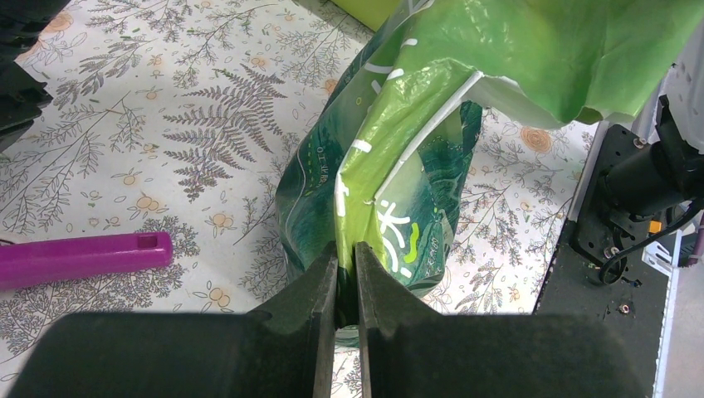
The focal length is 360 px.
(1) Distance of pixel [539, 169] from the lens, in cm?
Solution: 39.3 centimeters.
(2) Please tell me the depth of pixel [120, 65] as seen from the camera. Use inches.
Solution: 13.1 inches.
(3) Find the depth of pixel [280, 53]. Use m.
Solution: 0.380 meters.
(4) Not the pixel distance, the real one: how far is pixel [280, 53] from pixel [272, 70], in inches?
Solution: 1.0 inches.
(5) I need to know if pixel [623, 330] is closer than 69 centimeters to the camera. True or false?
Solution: True.
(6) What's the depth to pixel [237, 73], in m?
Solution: 0.357 meters.
